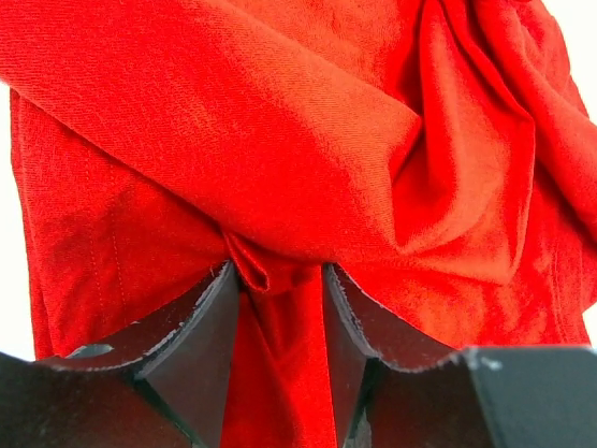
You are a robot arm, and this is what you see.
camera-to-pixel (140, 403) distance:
2.2 inches
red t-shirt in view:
yes
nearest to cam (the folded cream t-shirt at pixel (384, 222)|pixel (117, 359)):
no folded cream t-shirt in view
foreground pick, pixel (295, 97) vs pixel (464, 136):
pixel (295, 97)
